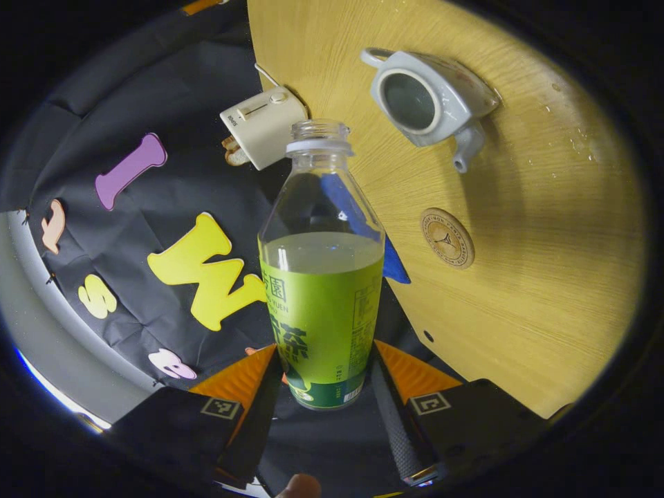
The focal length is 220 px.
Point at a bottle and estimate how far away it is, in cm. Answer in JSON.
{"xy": [319, 237], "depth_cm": 8.5}
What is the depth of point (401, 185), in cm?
31.8
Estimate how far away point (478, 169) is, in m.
0.161
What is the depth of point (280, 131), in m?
0.326
